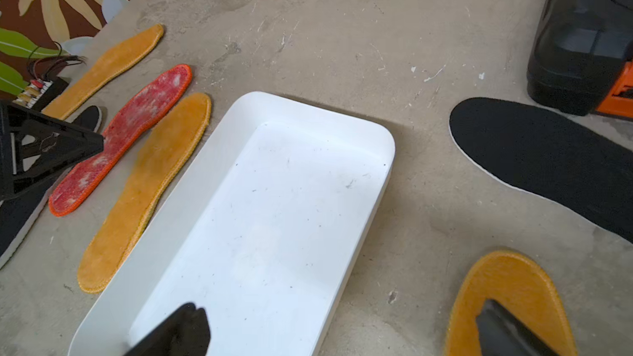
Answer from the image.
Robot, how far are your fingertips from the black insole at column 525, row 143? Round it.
23 cm
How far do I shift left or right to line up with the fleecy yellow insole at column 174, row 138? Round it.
21 cm to the left
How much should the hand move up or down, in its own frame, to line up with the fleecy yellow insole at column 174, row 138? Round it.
5 cm down
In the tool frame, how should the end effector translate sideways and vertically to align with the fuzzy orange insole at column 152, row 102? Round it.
27 cm to the left / 3 cm down
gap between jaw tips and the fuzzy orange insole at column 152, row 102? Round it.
42 cm
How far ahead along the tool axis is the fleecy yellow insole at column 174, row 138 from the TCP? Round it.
26 cm
